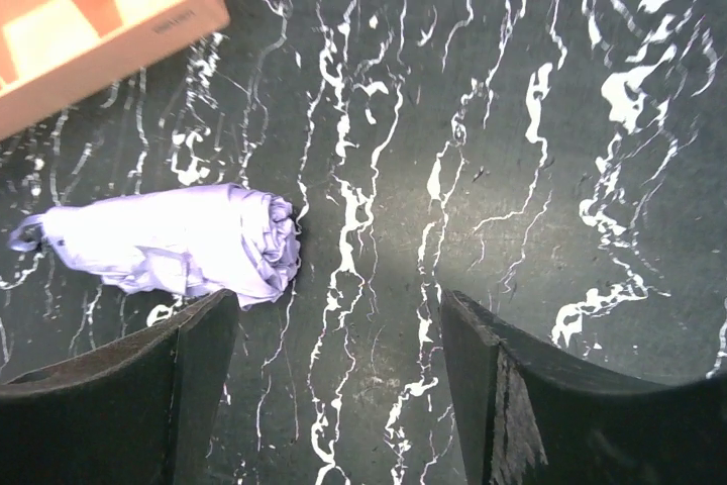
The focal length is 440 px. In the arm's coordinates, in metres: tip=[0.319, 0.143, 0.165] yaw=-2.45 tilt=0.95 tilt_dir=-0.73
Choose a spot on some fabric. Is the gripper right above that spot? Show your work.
Fabric: pixel (190, 241)
Spot straight below the gripper: (390, 287)
Offset right in the image ≈ -0.112 m
Offset up in the image ≈ 0.029 m
Image right, in the arm's axes = (cos(yaw), sin(yaw)) = (cos(-2.45), sin(-2.45)) = (-0.770, -0.638)
Image up, in the arm's axes = (-sin(yaw), cos(yaw)) = (0.638, -0.770)
Move = offset right × image right + offset up × image up = -0.112 × (-0.770, -0.638) + 0.029 × (0.638, -0.770) = (0.105, 0.049) m
Goal = tip + move = (0.319, 0.143) + (0.105, 0.049) = (0.424, 0.192) m
Length of the move = √(0.105² + 0.049²) = 0.116 m
Lined up (within 0.02 m)? 0.116 ≥ 0.02, so no
